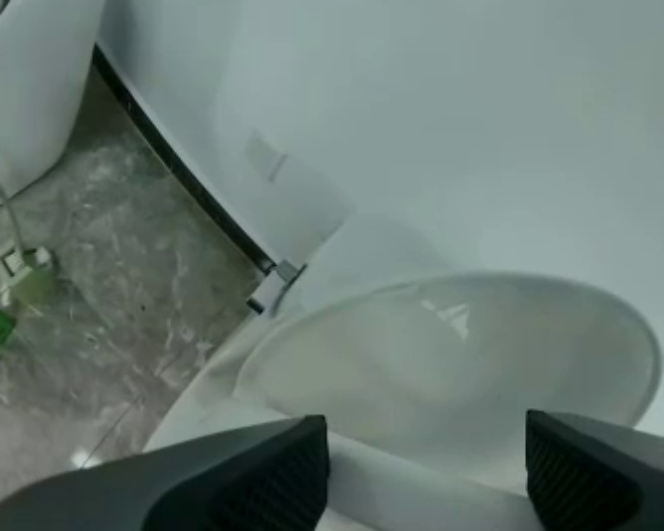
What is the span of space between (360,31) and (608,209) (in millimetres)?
437

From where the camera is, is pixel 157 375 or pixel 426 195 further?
pixel 157 375

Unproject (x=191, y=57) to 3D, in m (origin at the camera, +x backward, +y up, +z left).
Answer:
(-0.588, 0.437, 0.326)

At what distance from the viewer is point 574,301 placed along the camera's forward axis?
0.142 meters

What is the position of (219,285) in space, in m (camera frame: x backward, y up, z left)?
(-0.840, -0.053, 0.304)

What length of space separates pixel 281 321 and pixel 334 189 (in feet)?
1.173

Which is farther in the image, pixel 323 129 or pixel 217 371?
pixel 323 129

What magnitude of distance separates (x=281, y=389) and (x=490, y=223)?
374 millimetres

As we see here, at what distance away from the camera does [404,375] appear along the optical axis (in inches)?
9.12

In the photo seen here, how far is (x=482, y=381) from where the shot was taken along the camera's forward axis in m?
0.205

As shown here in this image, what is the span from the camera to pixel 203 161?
76.9 cm

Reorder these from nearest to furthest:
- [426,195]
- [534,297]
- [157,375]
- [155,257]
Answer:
[534,297], [426,195], [157,375], [155,257]

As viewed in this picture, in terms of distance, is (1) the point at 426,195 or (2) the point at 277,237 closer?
(1) the point at 426,195

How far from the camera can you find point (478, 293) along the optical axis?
170 millimetres

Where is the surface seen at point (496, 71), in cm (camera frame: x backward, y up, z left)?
(-29.9, 24.8, -18.9)

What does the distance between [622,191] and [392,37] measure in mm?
382

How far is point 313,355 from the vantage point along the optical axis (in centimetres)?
26.4

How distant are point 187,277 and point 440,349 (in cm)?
75.6

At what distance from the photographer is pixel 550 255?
1.281 ft

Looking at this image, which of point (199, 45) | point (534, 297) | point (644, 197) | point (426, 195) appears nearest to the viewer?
point (534, 297)

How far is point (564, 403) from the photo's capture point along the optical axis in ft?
0.597

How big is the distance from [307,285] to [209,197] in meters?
0.669

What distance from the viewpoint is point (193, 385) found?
1.284 ft
